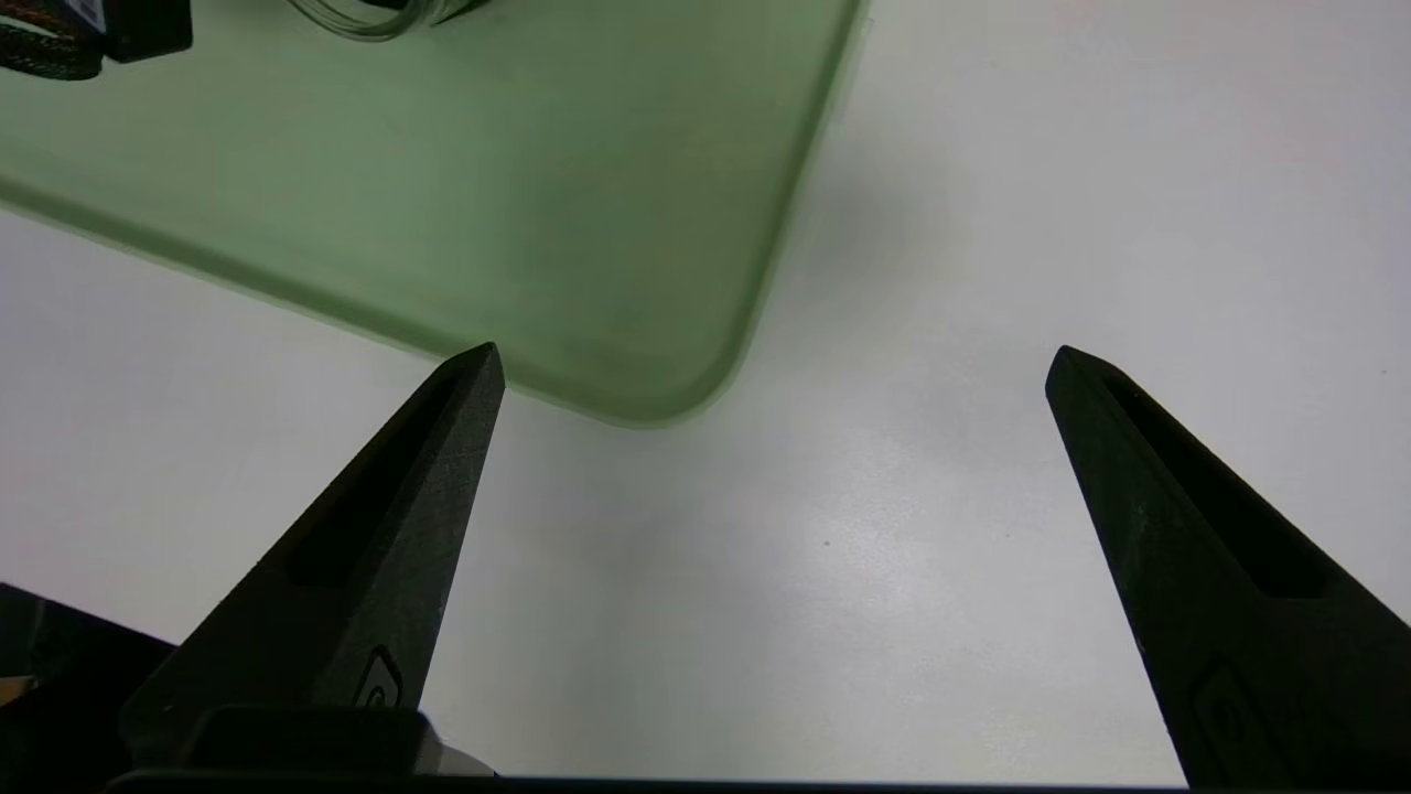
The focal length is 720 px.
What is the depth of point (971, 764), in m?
0.252
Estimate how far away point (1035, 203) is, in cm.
22.0
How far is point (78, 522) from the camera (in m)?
0.263
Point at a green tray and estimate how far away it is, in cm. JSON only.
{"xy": [507, 178], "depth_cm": 22.9}
